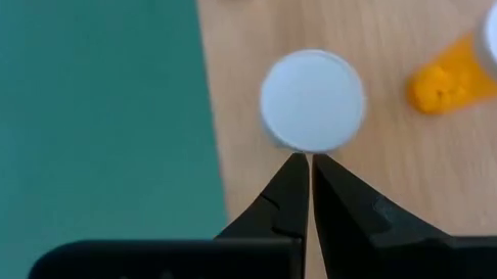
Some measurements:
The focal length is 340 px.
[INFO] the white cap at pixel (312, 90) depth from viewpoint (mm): 83
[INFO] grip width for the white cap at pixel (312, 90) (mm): 26
